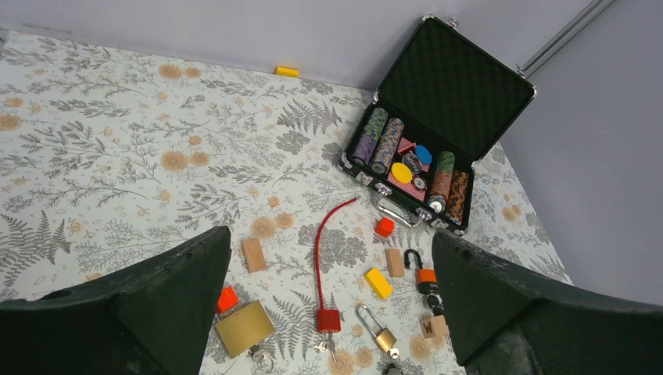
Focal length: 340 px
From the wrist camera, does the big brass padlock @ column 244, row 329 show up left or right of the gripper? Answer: left
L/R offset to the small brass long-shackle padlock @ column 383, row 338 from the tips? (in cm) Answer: 8.1 cm to the right
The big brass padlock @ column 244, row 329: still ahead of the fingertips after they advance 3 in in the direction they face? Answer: no
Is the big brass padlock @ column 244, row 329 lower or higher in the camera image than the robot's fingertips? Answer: lower
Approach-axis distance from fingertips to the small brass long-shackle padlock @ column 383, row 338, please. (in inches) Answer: 3.1 in
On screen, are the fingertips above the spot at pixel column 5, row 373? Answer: yes
